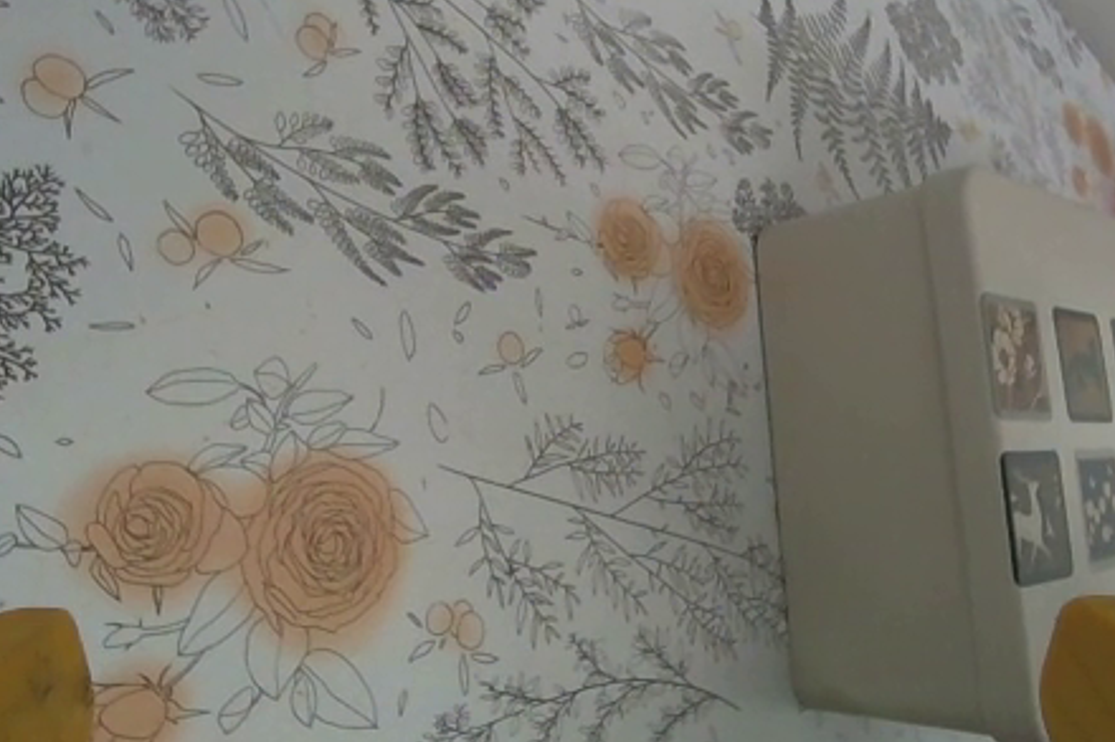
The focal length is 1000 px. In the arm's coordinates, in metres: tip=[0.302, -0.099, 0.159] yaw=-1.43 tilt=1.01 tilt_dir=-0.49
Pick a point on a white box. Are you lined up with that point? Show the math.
White box: at (923, 446)
Spot straight below the gripper: (68, 633)
Error right in the image ≈ 0.228 m
Error up in the image ≈ 0.050 m
Image right, in the arm's axes = (cos(yaw), sin(yaw)) = (cos(-1.43), sin(-1.43)) = (0.140, -0.990)
Image up, in the arm's axes = (-sin(yaw), cos(yaw)) = (0.990, 0.140)
Move = error right × image right + error up × image up = 0.228 × (0.140, -0.990) + 0.050 × (0.990, 0.140) = (0.081, -0.219) m
Target = tip + move = (0.302, -0.099) + (0.081, -0.219) = (0.383, -0.318) m
Length of the move = √(0.081² + (-0.219)²) = 0.233 m
Lined up (within 0.02 m)? 0.233 ≥ 0.02, so no
